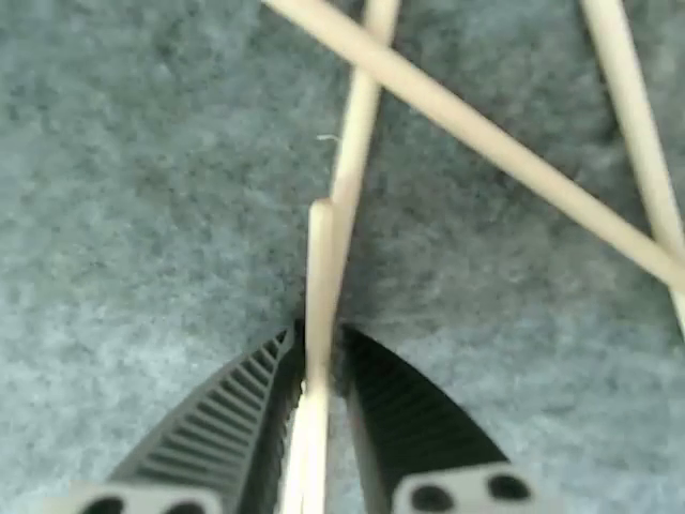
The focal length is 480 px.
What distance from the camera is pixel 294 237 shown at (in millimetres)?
103

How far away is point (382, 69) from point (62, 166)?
0.062 m

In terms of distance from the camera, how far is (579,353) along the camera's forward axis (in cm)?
12.6

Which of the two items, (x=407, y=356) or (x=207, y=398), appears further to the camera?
(x=407, y=356)

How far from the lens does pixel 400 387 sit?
103 mm

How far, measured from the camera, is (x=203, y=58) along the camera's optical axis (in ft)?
0.281

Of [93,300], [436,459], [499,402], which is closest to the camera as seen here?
[436,459]

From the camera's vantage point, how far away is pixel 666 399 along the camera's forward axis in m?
0.136

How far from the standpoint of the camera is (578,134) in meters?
0.099

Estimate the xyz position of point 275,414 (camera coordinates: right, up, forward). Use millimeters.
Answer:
(-13, -32, 98)

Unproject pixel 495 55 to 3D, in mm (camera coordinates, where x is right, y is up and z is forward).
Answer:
(29, 38, 90)

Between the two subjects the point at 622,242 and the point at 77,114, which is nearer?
the point at 77,114

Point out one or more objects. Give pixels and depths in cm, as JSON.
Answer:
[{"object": "single chopstick", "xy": [319, 267], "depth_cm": 10.6}]

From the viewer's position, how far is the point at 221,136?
0.092 meters

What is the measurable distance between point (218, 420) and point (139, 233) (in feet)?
0.132

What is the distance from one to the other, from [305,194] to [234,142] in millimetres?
17

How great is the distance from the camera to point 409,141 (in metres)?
0.096

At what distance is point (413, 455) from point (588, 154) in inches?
2.77
